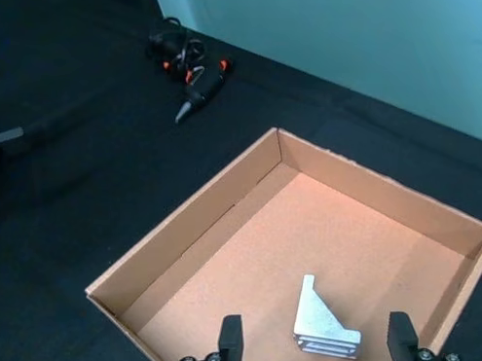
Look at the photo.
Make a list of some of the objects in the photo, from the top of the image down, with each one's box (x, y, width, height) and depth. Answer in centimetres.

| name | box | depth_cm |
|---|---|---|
| black soldering iron | [175, 58, 57, 66] | 43.9 |
| silver metal bracket | [294, 274, 67, 85] | 22.9 |

